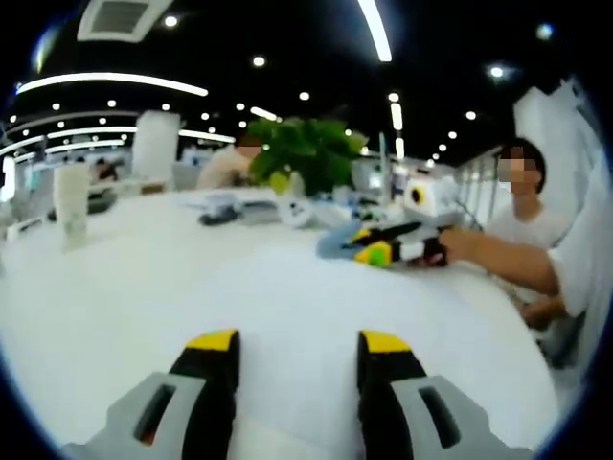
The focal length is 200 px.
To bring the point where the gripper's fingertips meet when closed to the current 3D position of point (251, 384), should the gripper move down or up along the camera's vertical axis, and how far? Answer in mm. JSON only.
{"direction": "down", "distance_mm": 29}

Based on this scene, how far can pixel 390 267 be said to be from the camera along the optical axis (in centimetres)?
27.0

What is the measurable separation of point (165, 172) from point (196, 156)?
93.4 cm

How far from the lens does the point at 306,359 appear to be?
4.42 inches

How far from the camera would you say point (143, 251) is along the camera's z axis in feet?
0.71

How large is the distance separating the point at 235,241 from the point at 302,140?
0.26m

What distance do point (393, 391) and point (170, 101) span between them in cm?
582.6

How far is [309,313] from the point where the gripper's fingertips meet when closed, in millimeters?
38

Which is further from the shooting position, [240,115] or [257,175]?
[240,115]

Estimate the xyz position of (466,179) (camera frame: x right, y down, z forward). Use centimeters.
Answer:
(449.8, -164.2, 413.8)

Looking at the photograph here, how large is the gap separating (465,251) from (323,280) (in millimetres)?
250

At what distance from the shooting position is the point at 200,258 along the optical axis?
0.751 ft

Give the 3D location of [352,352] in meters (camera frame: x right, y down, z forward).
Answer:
(0.033, 0.076, 0.121)

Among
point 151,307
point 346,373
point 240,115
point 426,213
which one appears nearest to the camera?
point 346,373

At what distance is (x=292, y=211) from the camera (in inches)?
16.66

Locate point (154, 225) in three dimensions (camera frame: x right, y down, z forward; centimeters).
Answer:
(-29.7, -2.7, 32.9)

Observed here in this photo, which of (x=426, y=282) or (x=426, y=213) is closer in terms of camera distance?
(x=426, y=282)

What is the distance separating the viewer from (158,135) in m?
3.41

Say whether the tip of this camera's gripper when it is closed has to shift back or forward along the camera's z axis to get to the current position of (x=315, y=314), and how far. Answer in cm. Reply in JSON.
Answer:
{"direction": "forward", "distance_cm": 3.5}

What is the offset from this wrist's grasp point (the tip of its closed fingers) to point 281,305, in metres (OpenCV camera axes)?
(-0.017, 0.006, 0.043)

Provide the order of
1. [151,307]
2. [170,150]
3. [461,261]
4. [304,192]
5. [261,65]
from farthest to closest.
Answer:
[170,150] → [261,65] → [304,192] → [461,261] → [151,307]

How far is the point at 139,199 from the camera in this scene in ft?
1.97

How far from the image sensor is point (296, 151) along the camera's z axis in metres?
0.40

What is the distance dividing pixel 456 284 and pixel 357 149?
1.306ft

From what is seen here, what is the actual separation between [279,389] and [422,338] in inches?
4.64

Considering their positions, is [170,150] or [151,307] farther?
[170,150]

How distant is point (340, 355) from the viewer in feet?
0.39
